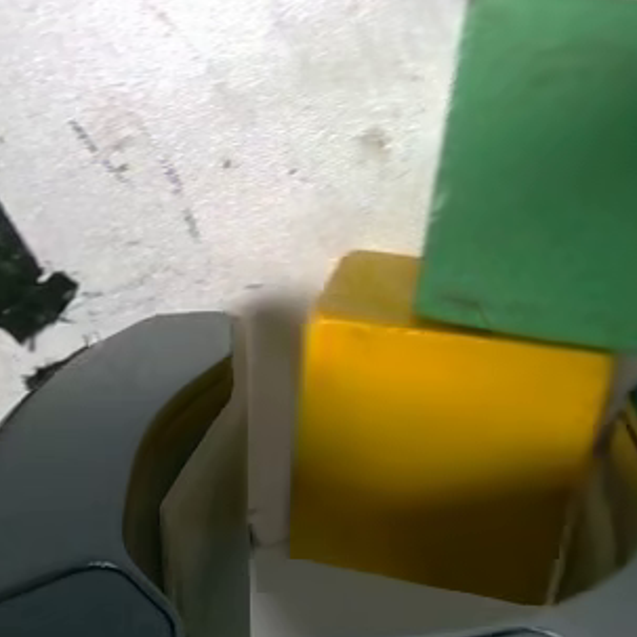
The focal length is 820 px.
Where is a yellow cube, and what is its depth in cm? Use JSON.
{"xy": [444, 440], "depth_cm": 10.5}
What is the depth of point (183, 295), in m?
0.15
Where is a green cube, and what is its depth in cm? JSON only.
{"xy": [631, 135], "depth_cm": 8.8}
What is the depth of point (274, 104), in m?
0.13
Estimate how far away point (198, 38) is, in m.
0.13
